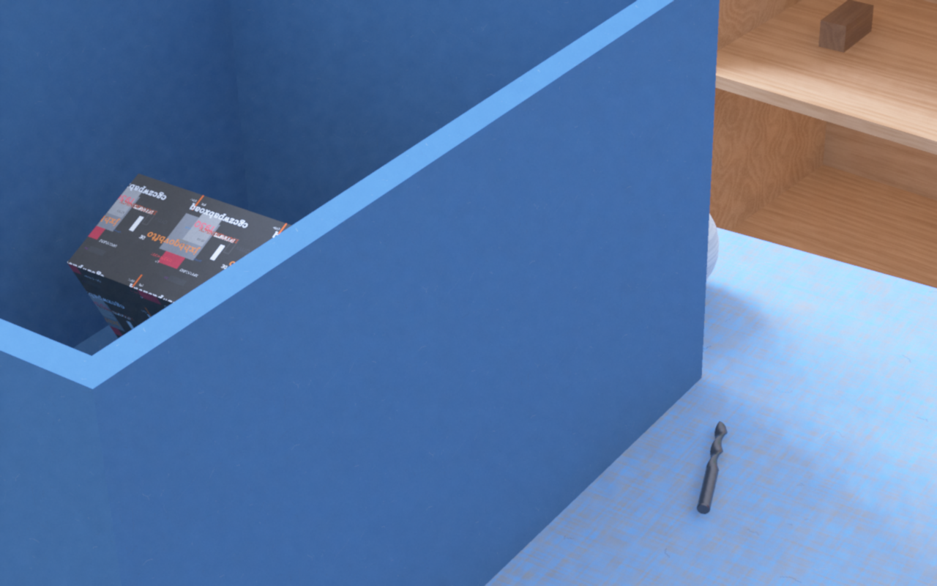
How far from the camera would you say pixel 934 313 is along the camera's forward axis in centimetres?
103.7

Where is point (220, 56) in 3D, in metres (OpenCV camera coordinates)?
(-0.134, -0.127, 1.054)

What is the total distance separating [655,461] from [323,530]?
24.5 centimetres

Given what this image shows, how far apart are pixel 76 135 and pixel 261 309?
354 mm

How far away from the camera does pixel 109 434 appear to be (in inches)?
24.00

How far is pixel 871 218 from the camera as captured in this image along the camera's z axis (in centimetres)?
223.3

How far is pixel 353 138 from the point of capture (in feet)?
3.405

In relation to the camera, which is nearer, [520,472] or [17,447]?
[17,447]

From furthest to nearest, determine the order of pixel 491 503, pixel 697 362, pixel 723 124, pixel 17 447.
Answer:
pixel 723 124 → pixel 697 362 → pixel 491 503 → pixel 17 447

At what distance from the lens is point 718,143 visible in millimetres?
2129

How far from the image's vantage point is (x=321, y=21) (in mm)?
1014

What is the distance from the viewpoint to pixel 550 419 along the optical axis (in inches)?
33.88

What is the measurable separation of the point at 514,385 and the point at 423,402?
2.74 inches

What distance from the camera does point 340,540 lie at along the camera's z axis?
2.435ft

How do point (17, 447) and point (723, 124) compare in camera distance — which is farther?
point (723, 124)

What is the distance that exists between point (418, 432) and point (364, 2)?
0.993 feet

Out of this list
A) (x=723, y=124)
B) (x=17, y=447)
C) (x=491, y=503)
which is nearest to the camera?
(x=17, y=447)

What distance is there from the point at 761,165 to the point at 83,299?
52.37 inches

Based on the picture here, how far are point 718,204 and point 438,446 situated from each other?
1427 mm

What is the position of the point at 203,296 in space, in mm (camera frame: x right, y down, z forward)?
(-87, 1, 642)

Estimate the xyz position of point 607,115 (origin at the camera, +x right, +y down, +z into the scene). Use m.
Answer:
(0.059, -0.075, 0.825)

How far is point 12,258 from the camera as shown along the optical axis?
0.965 metres

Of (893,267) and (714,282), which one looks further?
(893,267)
